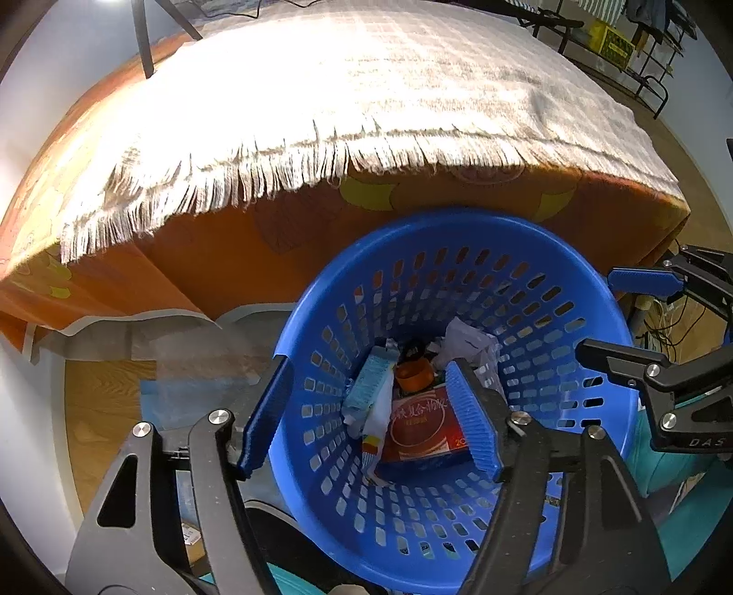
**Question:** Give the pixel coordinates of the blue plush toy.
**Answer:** Not in this picture.

**Question:** distance camera the round blue perforated plastic basket located at x=321, y=298
(Unit: mm)
**Answer:** 151

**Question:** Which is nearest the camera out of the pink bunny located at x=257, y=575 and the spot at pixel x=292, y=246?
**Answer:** Can't see any pink bunny.

**Question:** Tell me the distance from the viewpoint to the orange-covered table located at x=206, y=256. (Unit: mm)
**Answer:** 170

**Question:** The spot at pixel x=547, y=358 is how far from the camera (mm)?
**Answer:** 233

**Question:** Check whether the spot at pixel x=323, y=116 lies at a greater depth than the spot at pixel x=318, y=350.
**Answer:** No.

